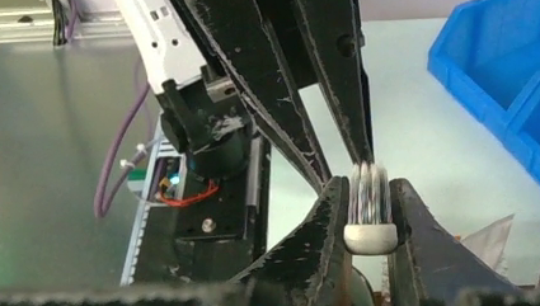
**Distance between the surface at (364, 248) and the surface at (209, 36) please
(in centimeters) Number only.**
12.1

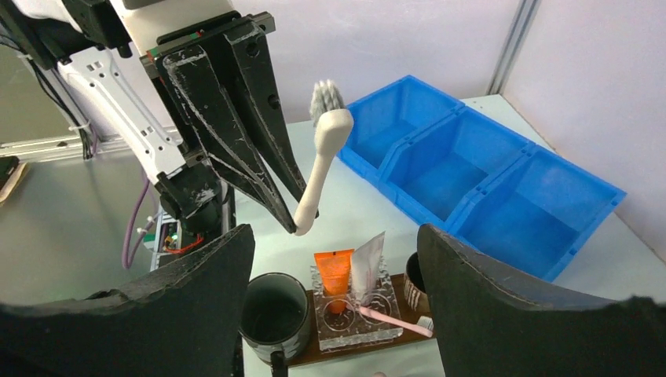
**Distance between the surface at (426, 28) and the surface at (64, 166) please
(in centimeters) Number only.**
86.3

